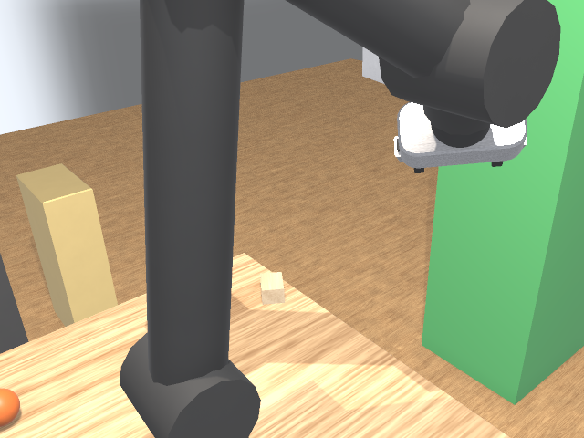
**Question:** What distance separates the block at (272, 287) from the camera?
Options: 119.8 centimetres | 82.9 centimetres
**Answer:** 82.9 centimetres

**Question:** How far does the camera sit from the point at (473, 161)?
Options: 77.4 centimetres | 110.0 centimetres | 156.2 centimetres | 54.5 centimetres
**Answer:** 54.5 centimetres

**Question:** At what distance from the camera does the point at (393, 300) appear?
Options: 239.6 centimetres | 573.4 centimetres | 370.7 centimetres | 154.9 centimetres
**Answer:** 239.6 centimetres

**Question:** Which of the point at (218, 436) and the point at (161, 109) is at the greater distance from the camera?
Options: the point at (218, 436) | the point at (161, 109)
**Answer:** the point at (218, 436)

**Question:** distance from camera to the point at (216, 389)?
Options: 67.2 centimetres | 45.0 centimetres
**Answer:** 45.0 centimetres

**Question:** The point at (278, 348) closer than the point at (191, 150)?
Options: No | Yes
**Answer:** No

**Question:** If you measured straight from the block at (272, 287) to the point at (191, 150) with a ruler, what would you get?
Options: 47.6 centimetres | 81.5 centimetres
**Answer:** 47.6 centimetres

